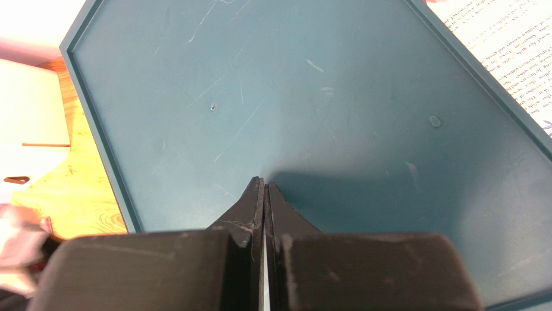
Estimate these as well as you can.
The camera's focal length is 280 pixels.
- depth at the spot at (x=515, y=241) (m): 0.110
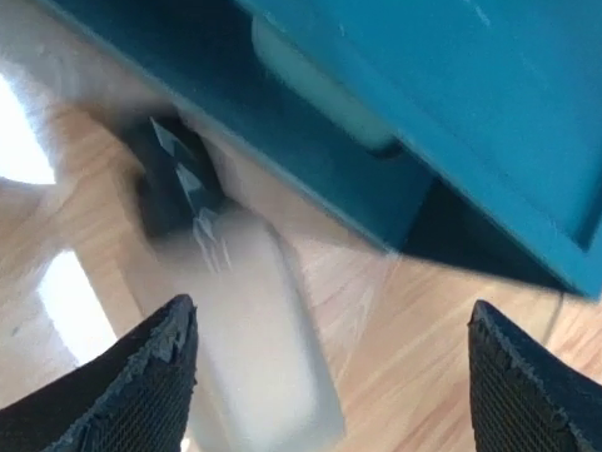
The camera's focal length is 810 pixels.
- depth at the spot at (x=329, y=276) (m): 0.362
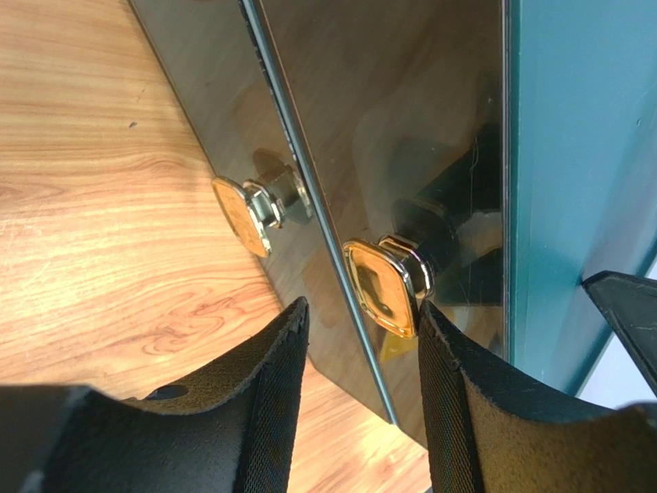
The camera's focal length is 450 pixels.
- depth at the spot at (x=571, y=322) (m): 0.189
